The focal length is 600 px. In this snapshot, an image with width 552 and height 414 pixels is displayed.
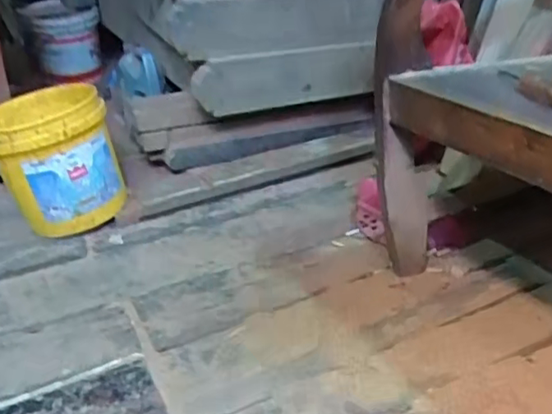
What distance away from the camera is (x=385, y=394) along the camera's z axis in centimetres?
86.8

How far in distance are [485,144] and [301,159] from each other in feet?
2.500

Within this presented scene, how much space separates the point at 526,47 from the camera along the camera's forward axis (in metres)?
1.172

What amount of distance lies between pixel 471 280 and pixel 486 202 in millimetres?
154

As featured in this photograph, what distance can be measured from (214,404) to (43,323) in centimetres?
39.3

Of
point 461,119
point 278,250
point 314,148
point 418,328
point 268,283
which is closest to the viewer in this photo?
point 461,119

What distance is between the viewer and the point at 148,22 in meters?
1.675

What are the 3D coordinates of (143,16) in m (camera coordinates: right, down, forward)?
(-0.368, -0.531, 1.668)

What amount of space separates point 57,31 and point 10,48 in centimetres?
32.2

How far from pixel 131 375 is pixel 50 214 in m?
0.526

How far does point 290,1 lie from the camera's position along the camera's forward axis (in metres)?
1.092

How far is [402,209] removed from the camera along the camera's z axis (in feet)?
3.455

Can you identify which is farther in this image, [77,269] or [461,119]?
[77,269]

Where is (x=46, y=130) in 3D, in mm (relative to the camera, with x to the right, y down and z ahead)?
(-456, -152, 1195)

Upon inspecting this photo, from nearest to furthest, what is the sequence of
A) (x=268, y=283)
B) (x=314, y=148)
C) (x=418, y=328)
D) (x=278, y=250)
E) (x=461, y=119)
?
(x=461, y=119)
(x=418, y=328)
(x=268, y=283)
(x=278, y=250)
(x=314, y=148)

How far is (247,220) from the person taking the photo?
1340 millimetres

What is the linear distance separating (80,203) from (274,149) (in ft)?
1.570

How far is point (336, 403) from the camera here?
0.863 metres

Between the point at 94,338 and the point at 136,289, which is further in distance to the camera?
the point at 136,289

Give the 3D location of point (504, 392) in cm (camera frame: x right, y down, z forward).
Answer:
(33.3, 26.9, 86.4)

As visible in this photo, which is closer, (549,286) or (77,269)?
(549,286)

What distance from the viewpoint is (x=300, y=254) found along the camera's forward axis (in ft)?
4.090

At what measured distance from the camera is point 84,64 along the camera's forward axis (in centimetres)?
252.9
